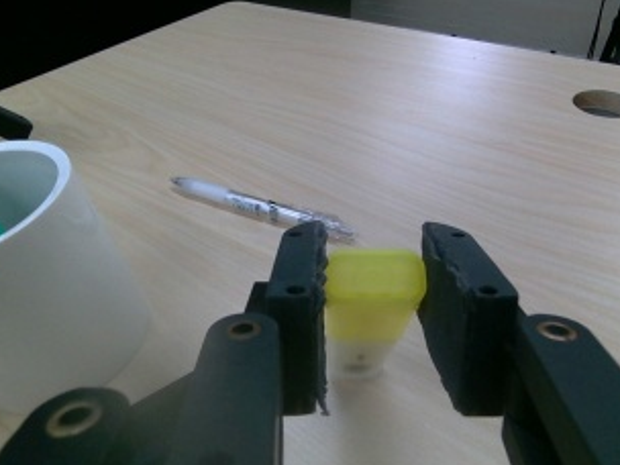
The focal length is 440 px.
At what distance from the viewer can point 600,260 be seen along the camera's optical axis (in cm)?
23.9

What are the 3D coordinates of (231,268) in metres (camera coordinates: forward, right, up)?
(0.267, -0.046, -0.021)

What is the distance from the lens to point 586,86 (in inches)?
15.26

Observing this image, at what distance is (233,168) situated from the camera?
0.345 m

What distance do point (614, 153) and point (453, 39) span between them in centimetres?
25.4

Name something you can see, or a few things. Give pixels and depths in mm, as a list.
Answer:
- yellow highlighter (370,294): 94 mm
- wooden table (474,119): 363 mm

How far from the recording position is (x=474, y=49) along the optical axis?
468 millimetres

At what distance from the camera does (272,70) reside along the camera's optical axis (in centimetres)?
47.9

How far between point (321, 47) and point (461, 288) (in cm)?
49.0

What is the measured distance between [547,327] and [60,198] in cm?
17.2

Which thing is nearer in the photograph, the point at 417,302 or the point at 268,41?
the point at 417,302

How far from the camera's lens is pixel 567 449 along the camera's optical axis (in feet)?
0.168

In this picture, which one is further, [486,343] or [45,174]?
[45,174]

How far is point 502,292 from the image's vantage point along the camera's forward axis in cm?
7.2

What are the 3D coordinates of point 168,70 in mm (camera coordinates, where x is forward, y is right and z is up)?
(508, -159, 183)

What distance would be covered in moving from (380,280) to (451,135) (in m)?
0.285

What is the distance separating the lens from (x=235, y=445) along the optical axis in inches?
1.91
